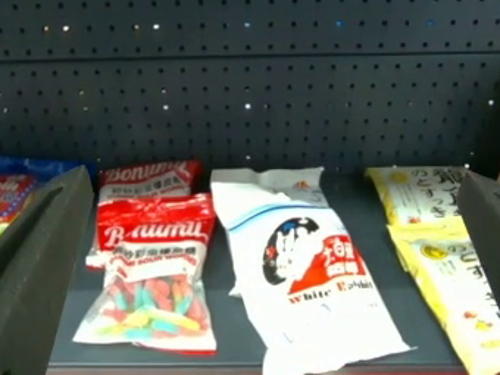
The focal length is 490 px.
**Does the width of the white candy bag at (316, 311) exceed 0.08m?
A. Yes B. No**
A

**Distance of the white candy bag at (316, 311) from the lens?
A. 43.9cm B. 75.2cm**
A

